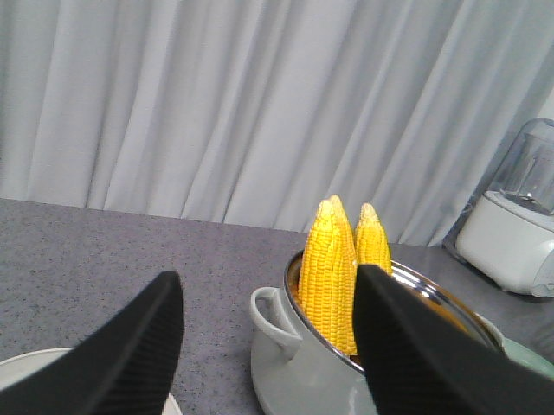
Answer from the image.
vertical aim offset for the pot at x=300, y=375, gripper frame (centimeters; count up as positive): -22.2
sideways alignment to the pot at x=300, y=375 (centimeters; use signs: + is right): 3.4
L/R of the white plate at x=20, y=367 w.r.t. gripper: left
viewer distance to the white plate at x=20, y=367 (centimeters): 38.3
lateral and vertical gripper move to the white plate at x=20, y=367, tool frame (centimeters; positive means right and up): -21.5, -21.5
